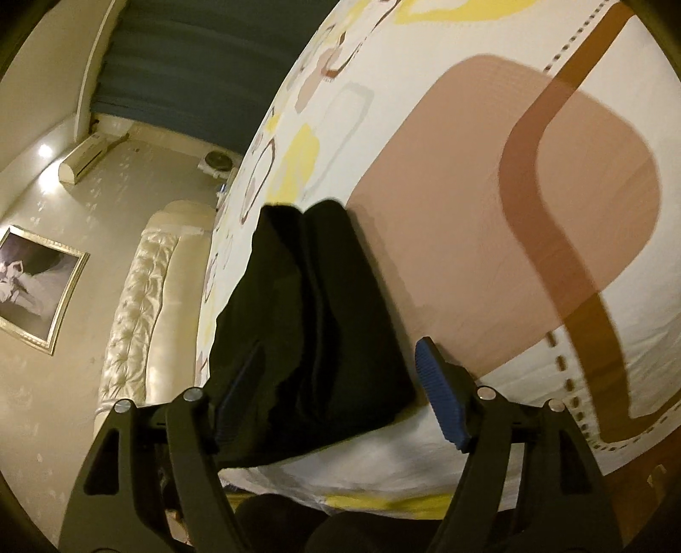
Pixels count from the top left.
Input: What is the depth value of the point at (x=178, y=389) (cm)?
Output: 98.5 centimeters
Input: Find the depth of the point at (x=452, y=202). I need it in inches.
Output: 4.9 inches
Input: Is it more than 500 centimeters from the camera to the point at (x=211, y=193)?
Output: no
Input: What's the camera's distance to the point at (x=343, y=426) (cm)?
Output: 12.9 centimeters
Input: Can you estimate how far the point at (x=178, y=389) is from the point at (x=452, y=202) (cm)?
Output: 132.9 centimeters
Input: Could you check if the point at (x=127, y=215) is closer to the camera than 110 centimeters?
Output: no
